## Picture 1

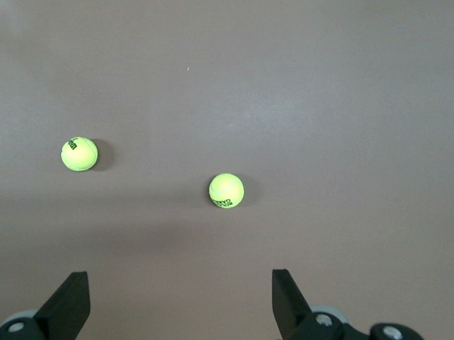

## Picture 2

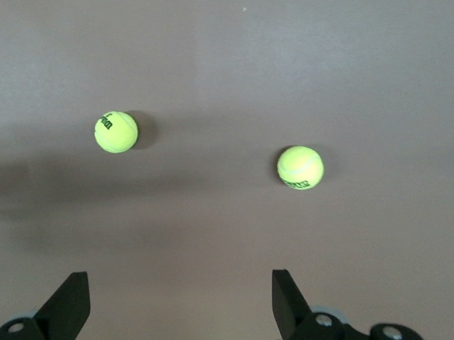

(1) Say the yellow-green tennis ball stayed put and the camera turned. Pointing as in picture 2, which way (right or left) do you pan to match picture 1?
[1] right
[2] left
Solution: 1
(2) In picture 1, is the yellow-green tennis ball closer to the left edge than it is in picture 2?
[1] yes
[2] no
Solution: 1
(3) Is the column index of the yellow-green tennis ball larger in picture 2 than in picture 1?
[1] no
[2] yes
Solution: 2
